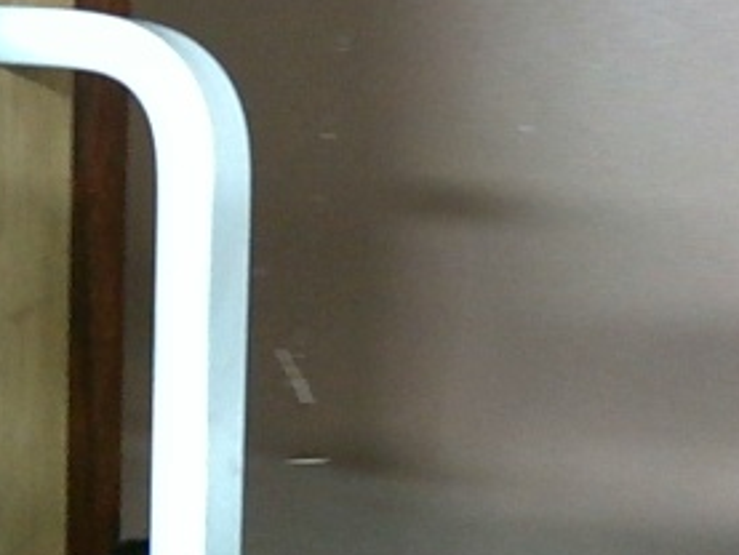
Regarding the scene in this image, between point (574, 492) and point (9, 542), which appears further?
point (574, 492)

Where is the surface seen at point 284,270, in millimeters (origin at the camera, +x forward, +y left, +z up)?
(297, 23, 2)

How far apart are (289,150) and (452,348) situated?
70mm

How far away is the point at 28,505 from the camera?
0.168m

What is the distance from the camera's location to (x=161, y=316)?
0.137 meters

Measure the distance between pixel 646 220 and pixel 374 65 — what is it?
0.275 feet

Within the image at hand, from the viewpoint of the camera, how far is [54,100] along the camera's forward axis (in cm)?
16.4

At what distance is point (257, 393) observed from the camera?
1.004ft

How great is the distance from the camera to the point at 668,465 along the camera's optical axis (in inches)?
10.56

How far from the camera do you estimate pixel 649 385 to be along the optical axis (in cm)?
26.6

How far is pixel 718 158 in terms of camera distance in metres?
0.251

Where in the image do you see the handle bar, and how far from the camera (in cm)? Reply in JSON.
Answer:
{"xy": [201, 406], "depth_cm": 13.6}

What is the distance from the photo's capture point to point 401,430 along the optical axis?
0.293m

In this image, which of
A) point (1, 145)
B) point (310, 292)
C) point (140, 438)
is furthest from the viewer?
point (310, 292)

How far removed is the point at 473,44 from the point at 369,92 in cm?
3.2

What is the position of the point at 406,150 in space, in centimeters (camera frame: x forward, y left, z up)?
(27.9, -1.0, 3.4)

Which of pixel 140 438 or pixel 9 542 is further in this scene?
pixel 140 438

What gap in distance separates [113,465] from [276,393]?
0.373ft
